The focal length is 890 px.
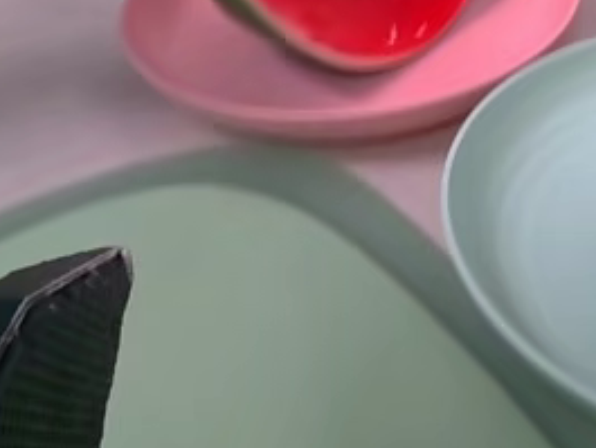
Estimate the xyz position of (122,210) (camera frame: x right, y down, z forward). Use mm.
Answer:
(-60, -5, 307)

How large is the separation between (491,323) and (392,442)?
0.156 ft

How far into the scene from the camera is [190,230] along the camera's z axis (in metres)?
0.295

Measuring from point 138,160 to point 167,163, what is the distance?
1.2cm

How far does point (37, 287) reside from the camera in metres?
0.081

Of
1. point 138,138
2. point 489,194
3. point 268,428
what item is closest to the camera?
point 268,428

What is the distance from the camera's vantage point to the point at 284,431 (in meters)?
0.231

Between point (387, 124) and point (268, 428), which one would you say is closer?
point (268, 428)

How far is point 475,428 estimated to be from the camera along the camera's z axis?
22.1 cm

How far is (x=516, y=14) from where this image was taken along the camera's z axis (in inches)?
14.44

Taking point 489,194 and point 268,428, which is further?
point 489,194

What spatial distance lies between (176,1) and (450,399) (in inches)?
9.55

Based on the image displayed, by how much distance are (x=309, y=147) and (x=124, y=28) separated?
0.102m

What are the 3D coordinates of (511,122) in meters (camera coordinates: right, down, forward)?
(0.072, -0.034, 0.295)

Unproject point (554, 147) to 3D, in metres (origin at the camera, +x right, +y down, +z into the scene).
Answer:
(0.087, -0.026, 0.295)

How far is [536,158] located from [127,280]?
0.215 metres

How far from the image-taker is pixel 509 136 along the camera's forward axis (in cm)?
29.3

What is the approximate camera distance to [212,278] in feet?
0.906

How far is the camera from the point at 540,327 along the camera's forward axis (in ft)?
0.792

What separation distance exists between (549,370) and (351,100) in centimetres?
15.6

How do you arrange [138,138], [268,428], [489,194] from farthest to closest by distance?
[138,138] > [489,194] > [268,428]

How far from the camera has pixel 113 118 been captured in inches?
14.02
